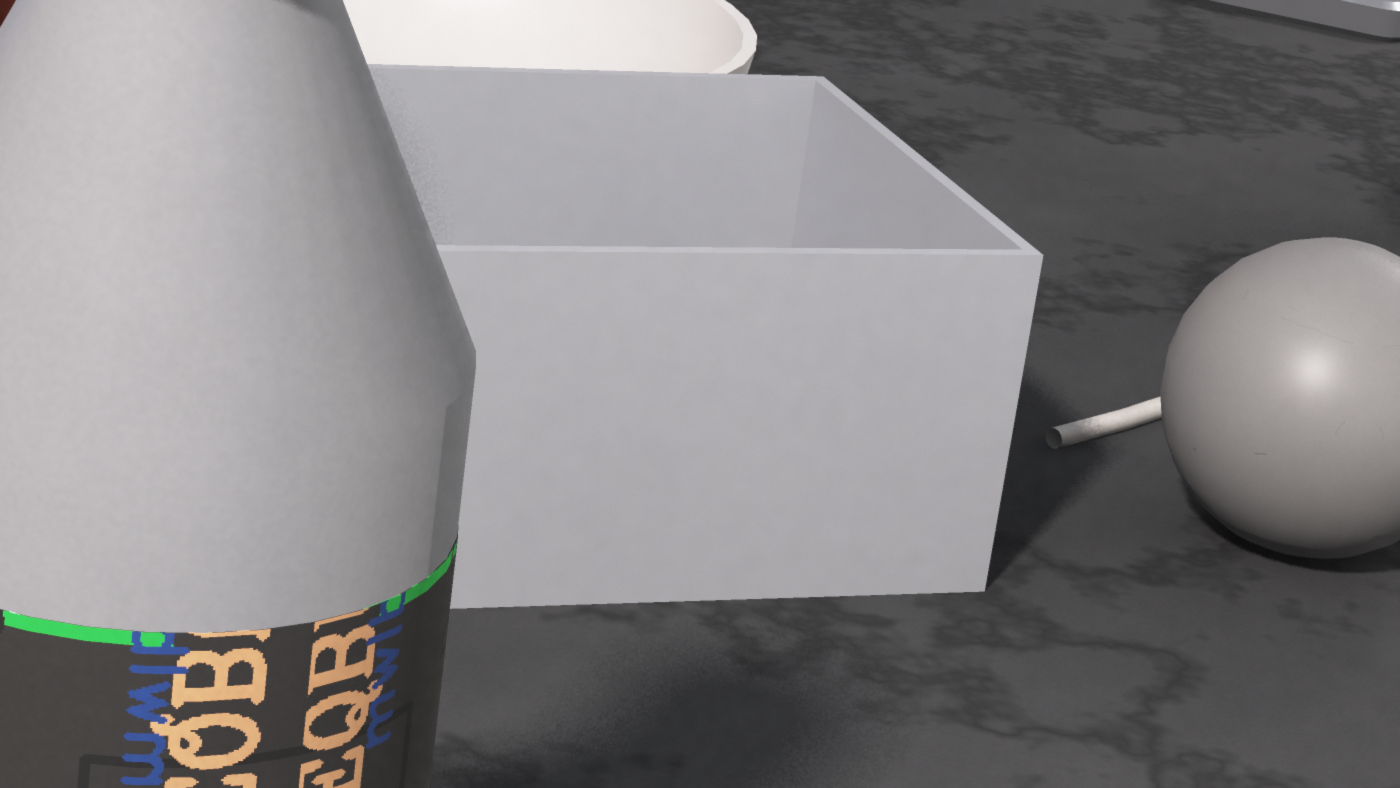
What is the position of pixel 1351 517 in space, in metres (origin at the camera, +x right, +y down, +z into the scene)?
(0.112, 0.021, 0.579)

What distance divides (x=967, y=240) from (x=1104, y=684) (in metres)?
0.080

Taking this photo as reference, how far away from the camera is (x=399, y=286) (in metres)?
0.297

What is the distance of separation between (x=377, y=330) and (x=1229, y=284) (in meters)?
0.320

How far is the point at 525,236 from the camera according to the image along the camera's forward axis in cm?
62.4

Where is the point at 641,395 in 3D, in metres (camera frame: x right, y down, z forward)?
(-0.009, 0.000, 0.535)

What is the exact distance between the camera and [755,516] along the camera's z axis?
21.67 inches

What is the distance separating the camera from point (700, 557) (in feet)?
1.804

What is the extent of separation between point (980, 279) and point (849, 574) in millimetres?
54

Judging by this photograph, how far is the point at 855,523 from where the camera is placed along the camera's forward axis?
558 mm

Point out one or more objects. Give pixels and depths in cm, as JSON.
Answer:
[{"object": "ball", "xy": [1293, 398], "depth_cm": 57.2}]

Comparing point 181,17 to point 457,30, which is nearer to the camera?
point 181,17

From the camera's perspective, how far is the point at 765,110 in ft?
2.068

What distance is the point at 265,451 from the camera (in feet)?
0.937

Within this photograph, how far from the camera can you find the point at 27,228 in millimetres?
285

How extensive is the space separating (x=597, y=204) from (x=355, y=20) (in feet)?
0.583

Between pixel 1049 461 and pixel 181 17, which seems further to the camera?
pixel 1049 461

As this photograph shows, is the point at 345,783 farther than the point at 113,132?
Yes
